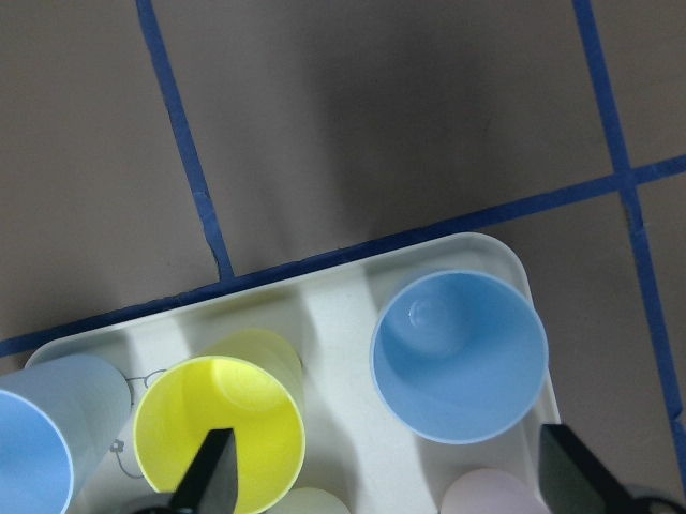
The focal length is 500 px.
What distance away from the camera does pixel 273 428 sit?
0.891 feet

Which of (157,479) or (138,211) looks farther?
(138,211)

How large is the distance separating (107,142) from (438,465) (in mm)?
275

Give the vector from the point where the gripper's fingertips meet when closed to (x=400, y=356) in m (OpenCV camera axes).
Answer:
(0.019, -0.002, 0.123)

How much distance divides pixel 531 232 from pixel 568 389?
3.91 inches

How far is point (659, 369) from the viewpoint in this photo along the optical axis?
301 millimetres

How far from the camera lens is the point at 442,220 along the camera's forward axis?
292 millimetres

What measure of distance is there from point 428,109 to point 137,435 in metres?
0.223

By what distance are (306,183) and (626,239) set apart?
191 mm

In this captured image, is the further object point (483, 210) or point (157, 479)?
point (483, 210)

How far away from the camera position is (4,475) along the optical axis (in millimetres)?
229

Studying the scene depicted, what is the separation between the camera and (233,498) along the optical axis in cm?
14.2

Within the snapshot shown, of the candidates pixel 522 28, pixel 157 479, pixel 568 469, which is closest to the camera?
pixel 568 469

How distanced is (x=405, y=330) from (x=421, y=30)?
0.171 metres

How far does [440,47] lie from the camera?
0.280 metres

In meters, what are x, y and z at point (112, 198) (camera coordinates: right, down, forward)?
(-0.137, -0.035, 0.291)

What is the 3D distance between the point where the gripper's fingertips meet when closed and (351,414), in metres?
0.147

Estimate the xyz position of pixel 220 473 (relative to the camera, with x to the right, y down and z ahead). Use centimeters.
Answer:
(-3.3, 5.6, 12.9)

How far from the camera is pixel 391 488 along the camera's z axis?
0.306 m

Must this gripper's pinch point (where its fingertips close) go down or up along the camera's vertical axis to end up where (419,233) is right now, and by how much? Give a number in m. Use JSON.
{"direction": "up", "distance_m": 0.072}

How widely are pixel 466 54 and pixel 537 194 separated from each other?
9.0cm

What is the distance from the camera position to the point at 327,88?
11.15 inches

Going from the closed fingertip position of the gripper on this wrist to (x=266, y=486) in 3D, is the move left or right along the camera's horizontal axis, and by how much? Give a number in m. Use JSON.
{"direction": "left", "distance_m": 0.049}

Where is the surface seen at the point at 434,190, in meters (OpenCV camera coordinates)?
(0.052, -0.040, 0.289)

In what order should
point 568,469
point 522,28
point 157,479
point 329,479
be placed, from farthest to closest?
point 329,479 → point 522,28 → point 157,479 → point 568,469

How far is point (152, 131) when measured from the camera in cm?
28.7

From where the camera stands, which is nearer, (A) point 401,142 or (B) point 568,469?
(B) point 568,469
